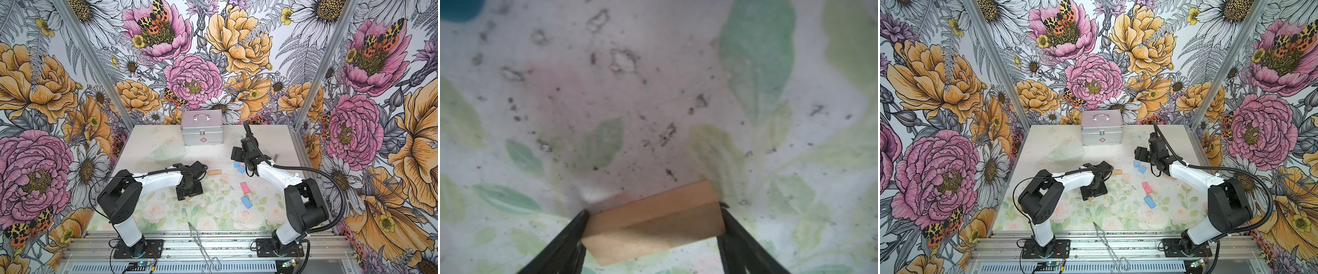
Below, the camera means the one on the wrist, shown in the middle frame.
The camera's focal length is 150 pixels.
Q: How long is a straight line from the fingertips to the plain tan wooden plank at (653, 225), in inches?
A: Looks like 0.7 in.
